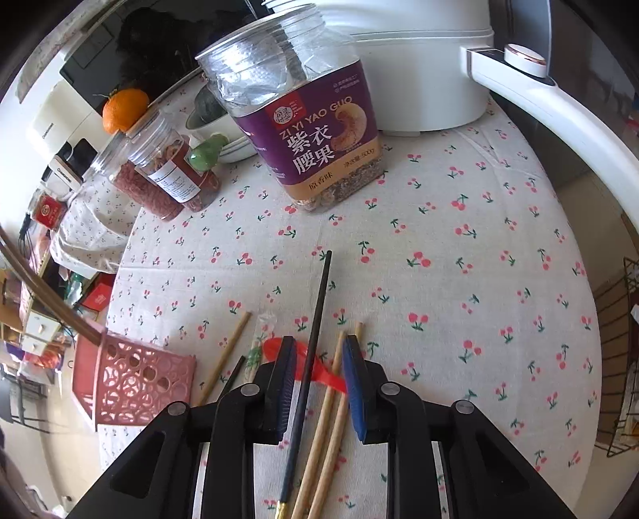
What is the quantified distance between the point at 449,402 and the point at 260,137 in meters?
0.205

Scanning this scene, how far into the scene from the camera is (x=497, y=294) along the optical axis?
141 mm

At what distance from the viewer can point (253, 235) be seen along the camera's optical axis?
0.226 metres

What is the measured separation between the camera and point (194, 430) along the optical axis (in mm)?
63

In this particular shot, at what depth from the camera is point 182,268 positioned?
0.244m

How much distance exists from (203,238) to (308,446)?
22.9cm

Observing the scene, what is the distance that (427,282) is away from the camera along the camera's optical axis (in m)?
0.161

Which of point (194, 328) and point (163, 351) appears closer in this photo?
point (163, 351)

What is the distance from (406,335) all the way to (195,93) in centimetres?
52.4

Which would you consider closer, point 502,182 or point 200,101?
point 502,182

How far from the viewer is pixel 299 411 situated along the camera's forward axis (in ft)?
0.495

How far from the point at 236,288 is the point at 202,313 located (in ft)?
0.144

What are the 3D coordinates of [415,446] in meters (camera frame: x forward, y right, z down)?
(0.052, 0.026, 0.045)

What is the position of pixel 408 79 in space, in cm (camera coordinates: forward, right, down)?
(14.1, 7.1, -16.4)

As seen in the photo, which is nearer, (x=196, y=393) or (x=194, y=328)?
(x=196, y=393)

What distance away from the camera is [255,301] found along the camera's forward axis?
0.655 feet

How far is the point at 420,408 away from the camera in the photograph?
6.7 cm
